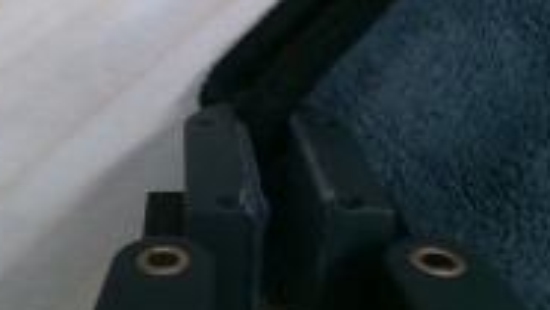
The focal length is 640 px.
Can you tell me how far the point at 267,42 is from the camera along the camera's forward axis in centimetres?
11.1

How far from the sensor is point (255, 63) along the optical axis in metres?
0.107

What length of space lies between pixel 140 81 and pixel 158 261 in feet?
0.186

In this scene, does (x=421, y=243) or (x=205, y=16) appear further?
(x=205, y=16)

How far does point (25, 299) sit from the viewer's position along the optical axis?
103 millimetres

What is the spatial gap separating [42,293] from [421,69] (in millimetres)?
74

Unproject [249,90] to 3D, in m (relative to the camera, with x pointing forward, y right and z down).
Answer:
(0.101, -0.004, -0.010)

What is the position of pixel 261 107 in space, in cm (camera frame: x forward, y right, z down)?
(9.8, -0.2, -0.7)

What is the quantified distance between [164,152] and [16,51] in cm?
3.4

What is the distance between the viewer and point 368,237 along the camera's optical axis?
3.01 inches

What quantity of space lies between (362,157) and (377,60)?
0.102 ft

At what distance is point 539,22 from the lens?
0.122 metres

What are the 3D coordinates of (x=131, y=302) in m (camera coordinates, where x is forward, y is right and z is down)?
(0.064, -0.014, 0.015)

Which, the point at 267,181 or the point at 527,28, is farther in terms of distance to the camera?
the point at 527,28

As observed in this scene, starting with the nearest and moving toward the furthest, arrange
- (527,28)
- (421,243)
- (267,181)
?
1. (421,243)
2. (267,181)
3. (527,28)

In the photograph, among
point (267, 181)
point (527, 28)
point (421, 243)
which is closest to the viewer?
point (421, 243)

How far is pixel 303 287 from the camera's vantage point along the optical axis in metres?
0.083

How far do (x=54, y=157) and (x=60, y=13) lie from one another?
0.030 metres

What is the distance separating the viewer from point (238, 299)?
7.8 centimetres

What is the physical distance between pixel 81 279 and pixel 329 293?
48mm

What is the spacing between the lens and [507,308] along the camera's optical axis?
66mm

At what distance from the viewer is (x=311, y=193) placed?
8.1 cm
